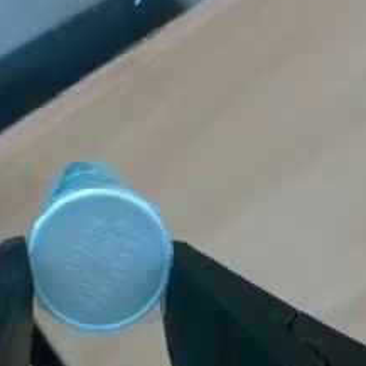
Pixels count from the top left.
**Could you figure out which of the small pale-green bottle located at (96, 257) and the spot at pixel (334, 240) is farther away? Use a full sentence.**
Of the small pale-green bottle located at (96, 257) and the spot at pixel (334, 240), the more remote from the camera is the spot at pixel (334, 240).

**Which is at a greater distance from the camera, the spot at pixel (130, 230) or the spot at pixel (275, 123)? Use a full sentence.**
Looking at the spot at pixel (130, 230) and the spot at pixel (275, 123), the one further back is the spot at pixel (275, 123).

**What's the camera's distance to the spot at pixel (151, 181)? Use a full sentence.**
The distance between the lens and the spot at pixel (151, 181) is 9.5 inches.

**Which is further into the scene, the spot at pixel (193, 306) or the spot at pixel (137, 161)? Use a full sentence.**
Comparing how far the spot at pixel (193, 306) and the spot at pixel (137, 161) are from the camera, the farther is the spot at pixel (137, 161).

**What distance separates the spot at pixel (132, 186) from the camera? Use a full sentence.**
From the lens, the spot at pixel (132, 186) is about 9.4 inches away.

